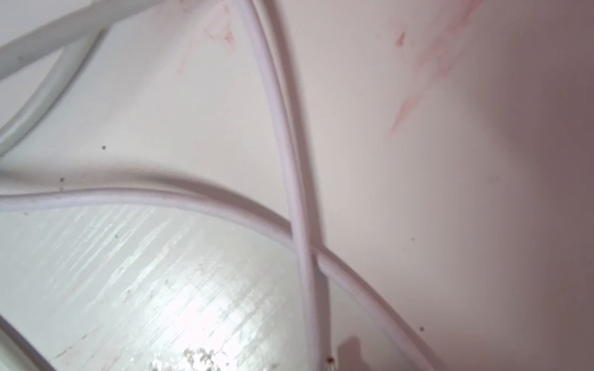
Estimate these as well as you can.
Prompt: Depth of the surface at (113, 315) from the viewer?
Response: 0.107 m

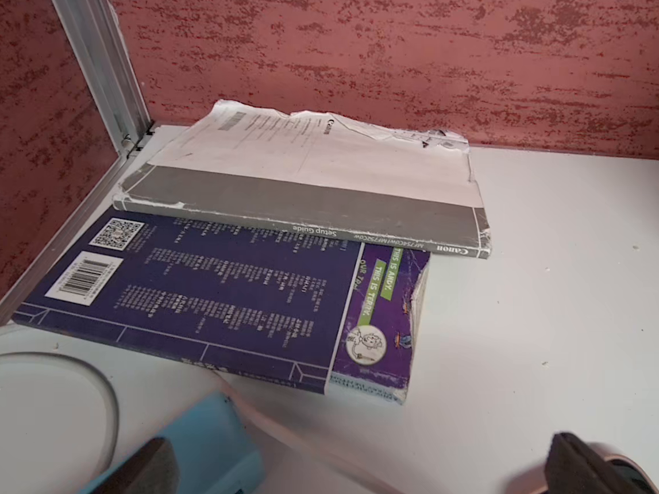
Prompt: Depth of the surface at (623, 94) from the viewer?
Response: 0.375 m

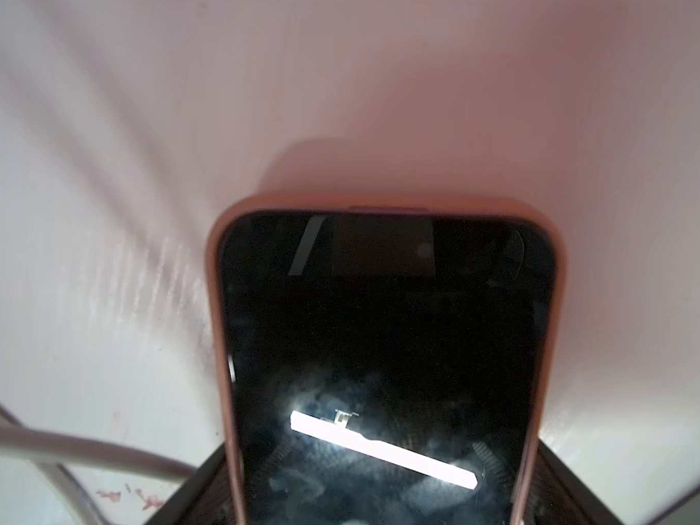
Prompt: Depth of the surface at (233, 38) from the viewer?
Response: 0.072 m

